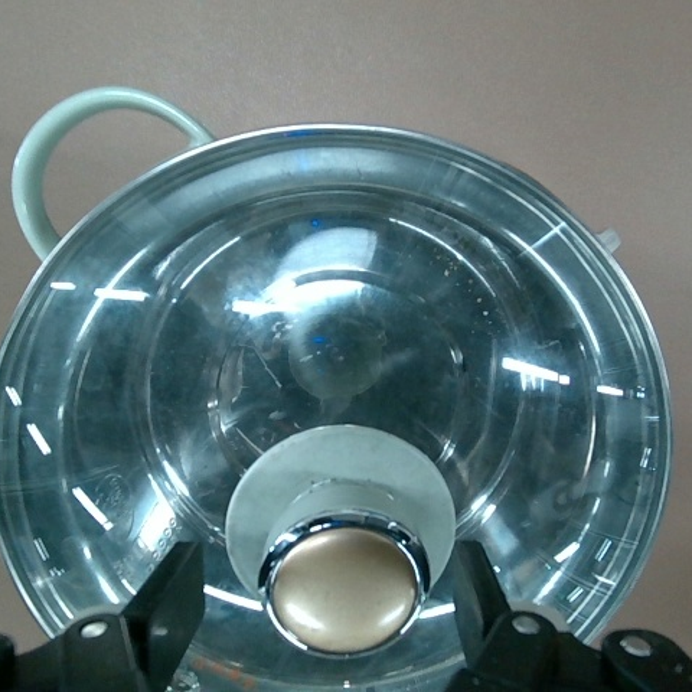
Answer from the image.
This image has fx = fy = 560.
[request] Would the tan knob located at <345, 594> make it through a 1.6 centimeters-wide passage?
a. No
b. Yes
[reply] a
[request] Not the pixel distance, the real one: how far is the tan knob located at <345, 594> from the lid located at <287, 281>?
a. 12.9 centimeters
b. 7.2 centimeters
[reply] a
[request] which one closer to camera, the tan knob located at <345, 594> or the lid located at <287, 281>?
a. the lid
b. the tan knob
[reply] b
